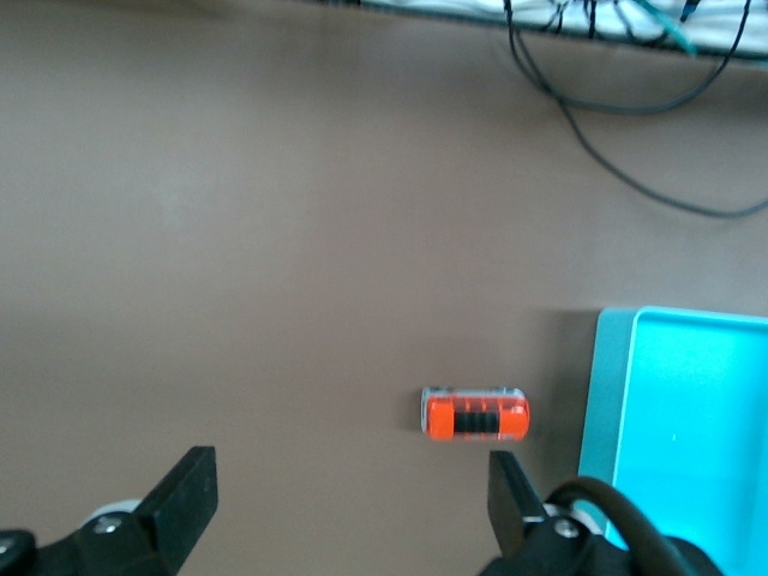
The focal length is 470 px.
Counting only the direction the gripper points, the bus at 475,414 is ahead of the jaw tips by 0.340 meters.
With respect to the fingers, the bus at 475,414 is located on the right.
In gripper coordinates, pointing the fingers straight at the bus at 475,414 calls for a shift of 0.113 meters to the right and 0.119 meters down.
